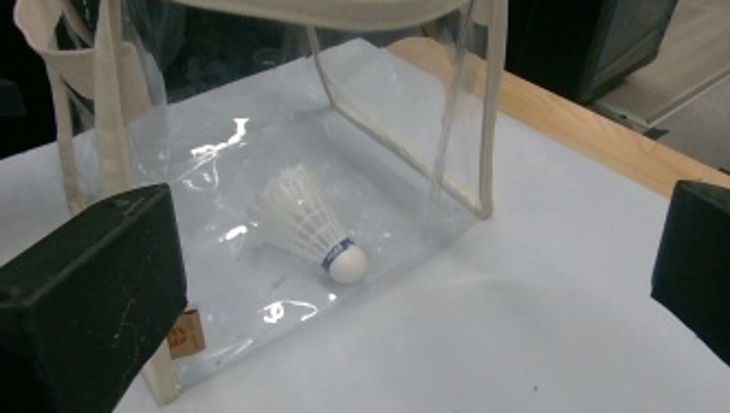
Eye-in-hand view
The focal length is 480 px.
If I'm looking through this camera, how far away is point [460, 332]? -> about 11.3 in
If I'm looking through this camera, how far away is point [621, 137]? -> about 18.1 in
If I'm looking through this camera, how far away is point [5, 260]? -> about 13.4 in
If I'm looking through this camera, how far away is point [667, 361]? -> about 10.5 in
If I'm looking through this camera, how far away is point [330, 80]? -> about 18.9 in
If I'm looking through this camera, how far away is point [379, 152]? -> about 16.5 in
